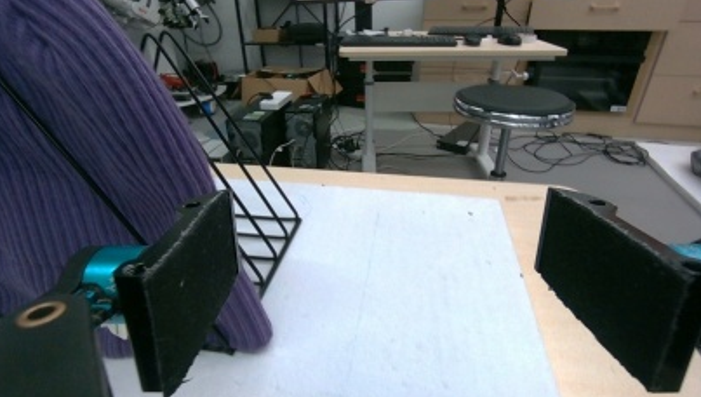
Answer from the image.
Measured from the camera, the beanie seen at (84, 143) is 7.1 in away.
The camera sees the surface at (526, 166) at a depth of 78.2 in.
The surface at (145, 171) sits 7.3 in from the camera.
Of the surface at (630, 155) and the surface at (482, 91), the more remote from the camera is the surface at (630, 155).
As the crow flies, the beanie seen at (84, 143) to the surface at (595, 133) is 107.5 in.
The distance from the camera to the surface at (620, 370) is 9.3 in.
Measured from the camera, the surface at (595, 133) is 91.7 in away.
